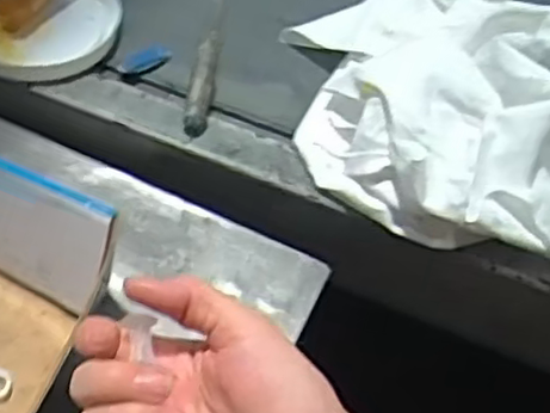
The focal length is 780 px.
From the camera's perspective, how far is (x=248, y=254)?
54.8 centimetres

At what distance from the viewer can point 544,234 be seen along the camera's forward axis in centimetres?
51.8

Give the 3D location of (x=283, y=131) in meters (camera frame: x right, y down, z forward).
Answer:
(0.002, -0.054, 0.599)

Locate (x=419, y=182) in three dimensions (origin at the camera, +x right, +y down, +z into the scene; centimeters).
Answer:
(8.2, -1.4, 51.3)

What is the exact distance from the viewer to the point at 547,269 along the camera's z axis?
549mm

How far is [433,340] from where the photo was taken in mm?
608

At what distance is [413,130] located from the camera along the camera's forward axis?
52.9 cm

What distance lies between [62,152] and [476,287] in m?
0.300

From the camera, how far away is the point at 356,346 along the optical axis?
0.605m

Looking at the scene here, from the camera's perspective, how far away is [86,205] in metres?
0.437

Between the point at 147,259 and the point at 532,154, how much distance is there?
0.801ft

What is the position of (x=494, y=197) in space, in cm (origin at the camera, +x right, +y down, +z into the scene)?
(12.4, -0.4, 51.7)

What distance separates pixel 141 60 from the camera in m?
0.599

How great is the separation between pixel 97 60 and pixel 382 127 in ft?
0.703

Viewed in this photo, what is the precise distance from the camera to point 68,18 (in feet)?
2.032

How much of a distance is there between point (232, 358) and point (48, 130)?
32.7 centimetres

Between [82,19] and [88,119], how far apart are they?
10.5 centimetres

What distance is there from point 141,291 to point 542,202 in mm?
290
